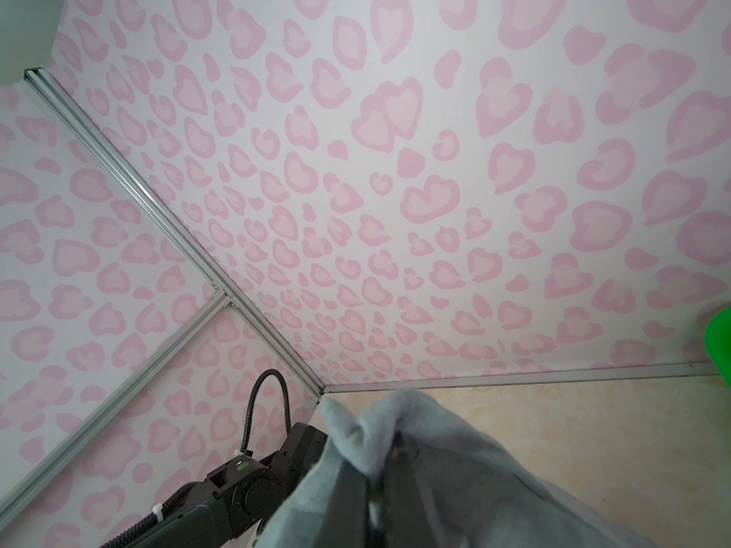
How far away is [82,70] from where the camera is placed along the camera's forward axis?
61.7 cm

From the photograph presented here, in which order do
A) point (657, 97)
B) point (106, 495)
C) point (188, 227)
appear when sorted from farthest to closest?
1. point (188, 227)
2. point (106, 495)
3. point (657, 97)

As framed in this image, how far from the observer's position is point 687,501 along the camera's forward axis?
34.1 centimetres

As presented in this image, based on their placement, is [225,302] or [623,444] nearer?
[623,444]

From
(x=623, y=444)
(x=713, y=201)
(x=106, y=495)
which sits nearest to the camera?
(x=713, y=201)

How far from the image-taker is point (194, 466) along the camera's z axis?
706 mm

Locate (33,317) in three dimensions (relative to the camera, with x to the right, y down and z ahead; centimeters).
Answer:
(-60.9, 7.5, 57.6)

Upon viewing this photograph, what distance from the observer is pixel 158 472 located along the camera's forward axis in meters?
0.656

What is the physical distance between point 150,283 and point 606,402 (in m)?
0.920

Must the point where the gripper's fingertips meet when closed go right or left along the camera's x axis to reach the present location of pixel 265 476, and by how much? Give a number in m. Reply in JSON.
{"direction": "left", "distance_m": 0.131}

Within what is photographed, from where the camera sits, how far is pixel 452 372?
688mm

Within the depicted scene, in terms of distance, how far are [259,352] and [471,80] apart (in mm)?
790

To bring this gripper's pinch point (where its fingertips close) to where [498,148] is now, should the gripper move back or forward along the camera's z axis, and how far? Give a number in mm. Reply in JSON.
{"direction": "forward", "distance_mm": 308}

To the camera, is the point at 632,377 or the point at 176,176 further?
the point at 176,176

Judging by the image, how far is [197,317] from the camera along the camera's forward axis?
29.57 inches

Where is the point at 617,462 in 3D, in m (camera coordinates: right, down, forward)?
(0.338, 0.237, 0.402)

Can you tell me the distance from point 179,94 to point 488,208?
0.573 m

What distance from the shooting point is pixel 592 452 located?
42.7 centimetres

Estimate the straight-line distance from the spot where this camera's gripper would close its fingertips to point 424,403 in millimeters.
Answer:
24

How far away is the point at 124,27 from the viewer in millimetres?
532

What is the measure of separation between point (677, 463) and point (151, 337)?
0.930 meters

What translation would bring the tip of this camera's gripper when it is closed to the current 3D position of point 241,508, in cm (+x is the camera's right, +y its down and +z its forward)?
(-15.3, 21.8, 28.4)

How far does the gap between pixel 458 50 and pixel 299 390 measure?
87.8cm

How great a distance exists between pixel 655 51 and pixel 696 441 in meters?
0.429

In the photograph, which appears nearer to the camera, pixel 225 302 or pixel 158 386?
pixel 158 386

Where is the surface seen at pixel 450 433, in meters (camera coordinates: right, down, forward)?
(0.030, 0.052, 0.107)

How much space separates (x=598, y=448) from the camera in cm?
42.7
